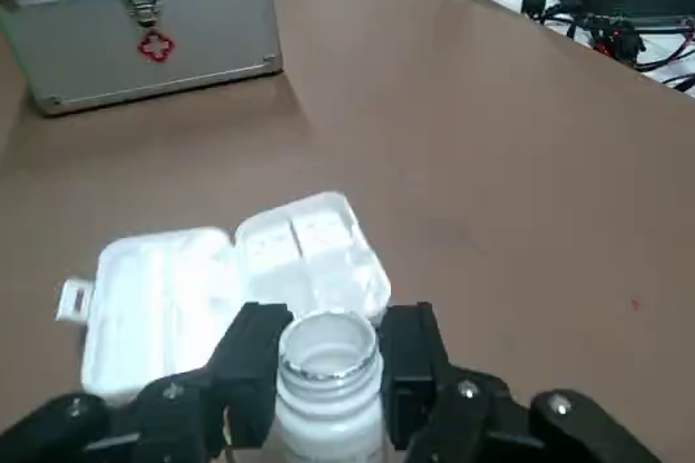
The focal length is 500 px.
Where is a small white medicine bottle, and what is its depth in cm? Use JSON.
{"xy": [328, 391], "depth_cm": 11.4}
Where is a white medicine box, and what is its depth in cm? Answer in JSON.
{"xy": [229, 277], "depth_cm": 29.1}
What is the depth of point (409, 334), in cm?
12.8
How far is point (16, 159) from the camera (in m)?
0.44
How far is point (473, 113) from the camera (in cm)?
46.6
